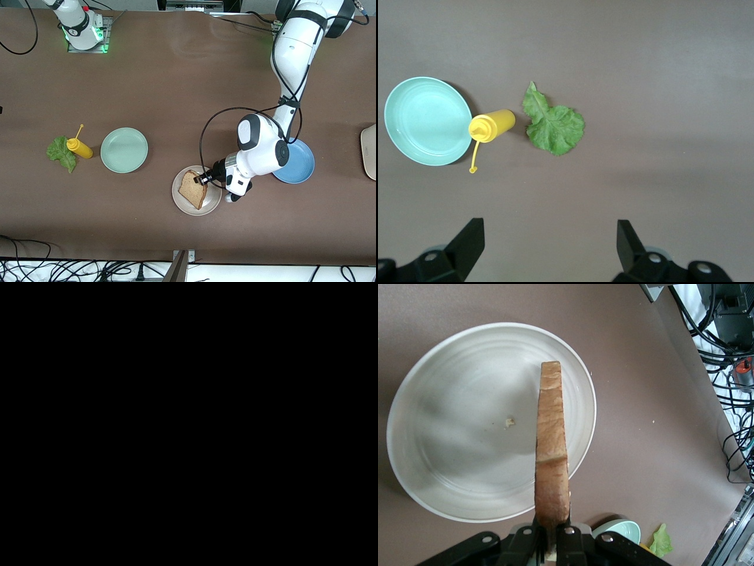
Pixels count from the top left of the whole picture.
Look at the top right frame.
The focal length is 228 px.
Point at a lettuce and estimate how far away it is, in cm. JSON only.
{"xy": [553, 124], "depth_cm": 50.7}
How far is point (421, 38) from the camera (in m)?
0.482
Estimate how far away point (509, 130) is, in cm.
52.3
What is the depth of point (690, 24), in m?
0.456
